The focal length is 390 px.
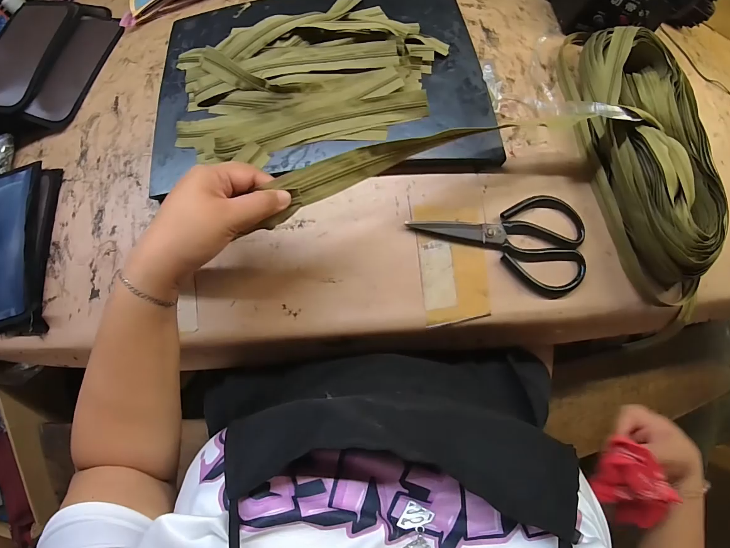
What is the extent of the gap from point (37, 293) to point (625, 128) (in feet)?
2.49

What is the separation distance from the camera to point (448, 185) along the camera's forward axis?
0.42 m

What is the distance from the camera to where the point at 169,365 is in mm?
283

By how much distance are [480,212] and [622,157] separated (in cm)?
19.2

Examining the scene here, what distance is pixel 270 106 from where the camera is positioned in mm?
394

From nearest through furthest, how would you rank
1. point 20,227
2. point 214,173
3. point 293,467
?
1. point 293,467
2. point 214,173
3. point 20,227

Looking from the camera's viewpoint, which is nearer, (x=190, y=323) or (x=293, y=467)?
(x=293, y=467)

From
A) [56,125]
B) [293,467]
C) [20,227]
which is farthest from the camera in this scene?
[56,125]

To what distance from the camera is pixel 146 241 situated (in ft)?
0.81

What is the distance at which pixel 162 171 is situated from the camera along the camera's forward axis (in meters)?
0.39

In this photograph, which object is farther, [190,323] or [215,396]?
[215,396]

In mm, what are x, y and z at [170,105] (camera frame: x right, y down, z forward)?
(-241, -218, 410)

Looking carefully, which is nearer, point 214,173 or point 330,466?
point 330,466

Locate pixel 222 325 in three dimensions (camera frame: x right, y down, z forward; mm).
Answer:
(-154, 54, 395)

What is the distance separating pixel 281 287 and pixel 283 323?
0.04 meters

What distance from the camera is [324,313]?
1.302ft

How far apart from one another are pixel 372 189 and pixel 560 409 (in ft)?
1.65

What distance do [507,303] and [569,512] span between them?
244 millimetres

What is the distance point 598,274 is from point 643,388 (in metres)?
0.41

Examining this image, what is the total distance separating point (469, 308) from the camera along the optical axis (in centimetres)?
39.9

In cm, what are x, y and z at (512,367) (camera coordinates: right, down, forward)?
(18.8, 11.5, 45.4)

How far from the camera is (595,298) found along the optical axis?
1.329 ft

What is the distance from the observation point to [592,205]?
0.42 m
